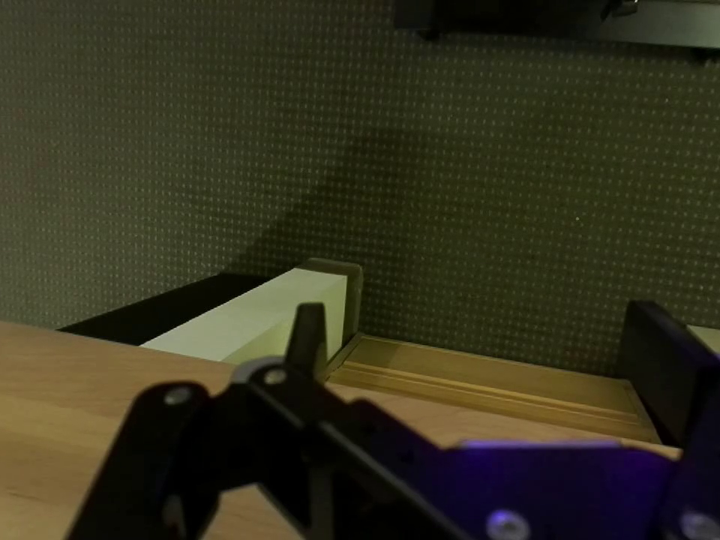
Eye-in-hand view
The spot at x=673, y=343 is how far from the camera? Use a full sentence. The estimated depth of the spot at x=673, y=343 from the camera is 0.13 m.
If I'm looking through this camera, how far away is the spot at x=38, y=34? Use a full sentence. The z-distance from the camera to the spot at x=38, y=34 is 1.51 m.
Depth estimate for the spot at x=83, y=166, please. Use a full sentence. The distance between the lens and the spot at x=83, y=166 is 1.58 m.
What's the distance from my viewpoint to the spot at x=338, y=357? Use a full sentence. From the lens, the spot at x=338, y=357 is about 1.30 m away.
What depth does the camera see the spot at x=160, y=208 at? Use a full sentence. In this image, the depth of the spot at x=160, y=208 is roughly 1.55 m.
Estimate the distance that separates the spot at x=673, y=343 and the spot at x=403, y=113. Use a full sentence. The real-world distance between the spot at x=673, y=343 and the spot at x=403, y=113 is approximately 1.25 m.
